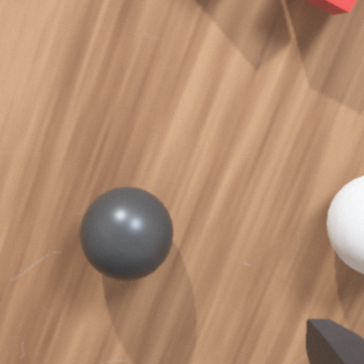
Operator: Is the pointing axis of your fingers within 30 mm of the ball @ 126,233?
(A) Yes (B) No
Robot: (A) Yes
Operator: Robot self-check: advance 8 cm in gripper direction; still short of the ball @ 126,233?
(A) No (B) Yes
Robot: (A) No
